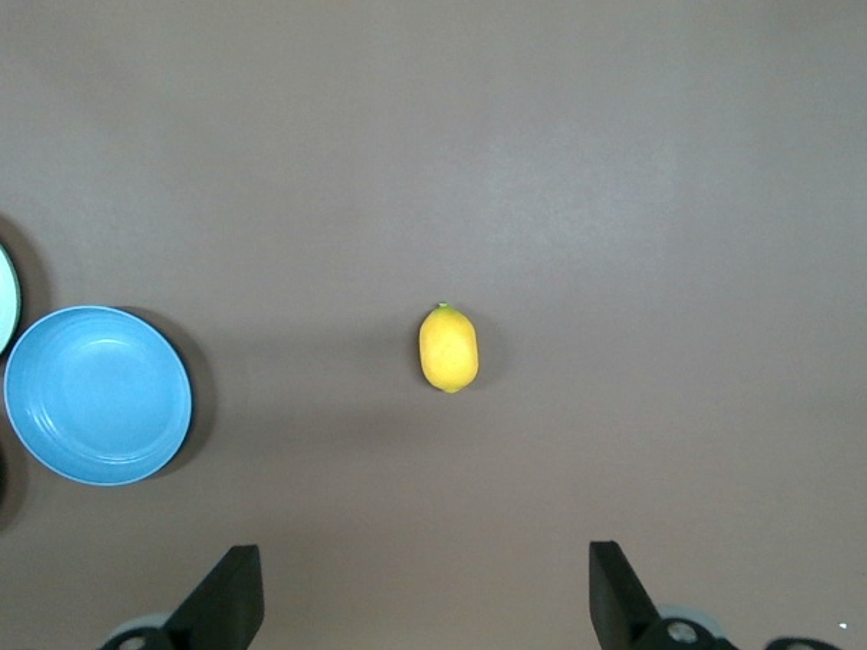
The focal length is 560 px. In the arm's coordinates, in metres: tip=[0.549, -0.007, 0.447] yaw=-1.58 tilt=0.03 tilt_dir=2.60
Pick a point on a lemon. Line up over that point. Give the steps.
Lemon: pixel (449, 351)
Where the gripper would land: (454, 352)
Error right in the image: about -0.005 m
Error up in the image: about 0.001 m
Image right, in the arm's axes = (cos(yaw), sin(yaw)) = (cos(-1.58), sin(-1.58)) = (-0.009, -1.000)
Image up, in the arm's axes = (-sin(yaw), cos(yaw)) = (1.000, -0.009)
Move = error right * image right + error up * image up = -0.005 * (-0.009, -1.000) + 0.001 * (1.000, -0.009) = (0.001, 0.005) m
Goal = tip + move = (0.549, -0.007) + (0.001, 0.005) = (0.550, -0.002) m
Length of the move = sqrt(0.001^2 + 0.005^2) = 0.005 m
Already lined up (within 0.02 m)? 0.005 < 0.02, so yes
